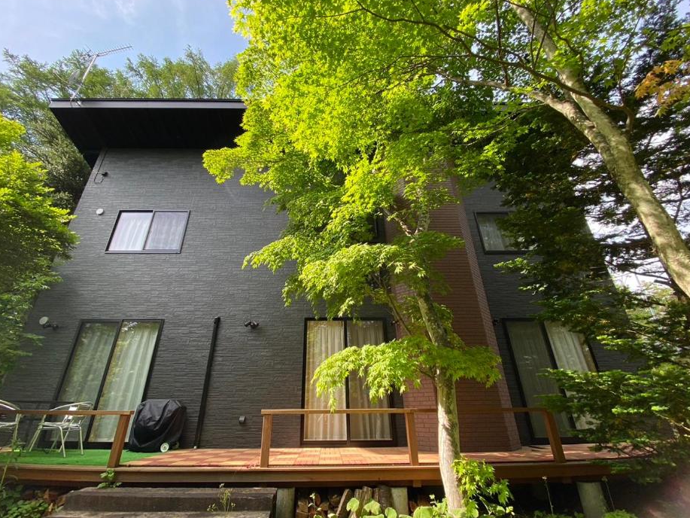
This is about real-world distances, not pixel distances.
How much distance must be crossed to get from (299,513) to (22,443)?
178 inches

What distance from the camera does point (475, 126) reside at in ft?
13.3

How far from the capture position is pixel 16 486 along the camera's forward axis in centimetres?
340

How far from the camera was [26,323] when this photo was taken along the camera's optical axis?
5448 millimetres

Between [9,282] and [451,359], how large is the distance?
636cm

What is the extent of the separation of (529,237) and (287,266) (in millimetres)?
4503

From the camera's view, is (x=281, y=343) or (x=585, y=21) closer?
(x=585, y=21)

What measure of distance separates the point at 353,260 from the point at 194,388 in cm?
412

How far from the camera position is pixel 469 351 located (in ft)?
10.9

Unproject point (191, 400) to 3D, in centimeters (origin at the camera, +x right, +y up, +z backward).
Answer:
(-272, -248, -513)

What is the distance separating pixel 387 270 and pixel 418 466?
2408 millimetres

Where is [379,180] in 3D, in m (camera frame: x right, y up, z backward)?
(0.40, 0.93, -3.50)

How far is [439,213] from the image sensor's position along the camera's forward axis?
5868 mm

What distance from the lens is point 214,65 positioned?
430 inches

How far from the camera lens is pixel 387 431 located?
5.12 m

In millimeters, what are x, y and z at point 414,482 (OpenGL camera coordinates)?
(771, -2518, -3420)

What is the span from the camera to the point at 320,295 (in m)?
5.24

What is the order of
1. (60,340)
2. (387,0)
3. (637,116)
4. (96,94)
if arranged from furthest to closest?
(96,94)
(60,340)
(637,116)
(387,0)

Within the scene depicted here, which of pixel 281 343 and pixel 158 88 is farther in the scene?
pixel 158 88

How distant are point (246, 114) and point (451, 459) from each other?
5722 millimetres

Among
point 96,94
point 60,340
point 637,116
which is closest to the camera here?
point 637,116

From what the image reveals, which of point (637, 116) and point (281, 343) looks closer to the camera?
point (637, 116)

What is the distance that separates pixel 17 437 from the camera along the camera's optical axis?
4.59 m
